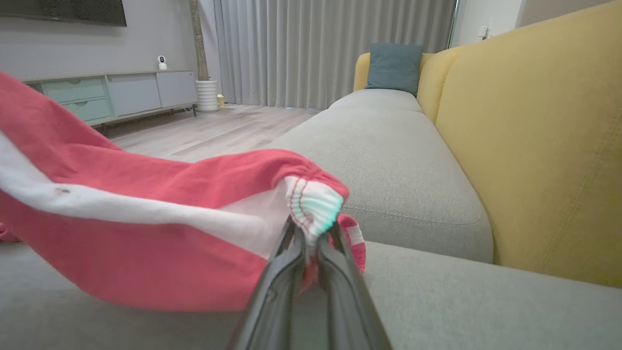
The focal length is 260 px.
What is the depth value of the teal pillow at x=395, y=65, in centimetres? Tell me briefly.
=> The camera is 239 centimeters from the teal pillow at x=395, y=65.
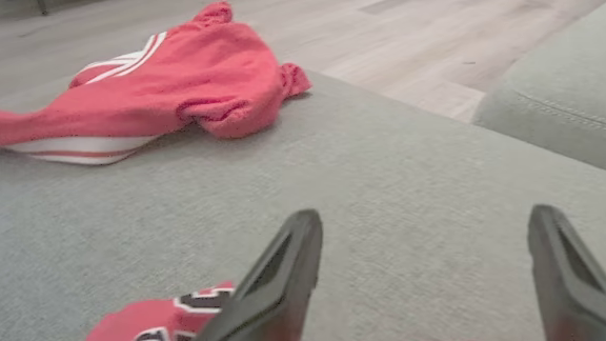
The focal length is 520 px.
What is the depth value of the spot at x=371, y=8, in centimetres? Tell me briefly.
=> The camera is 188 centimeters from the spot at x=371, y=8.
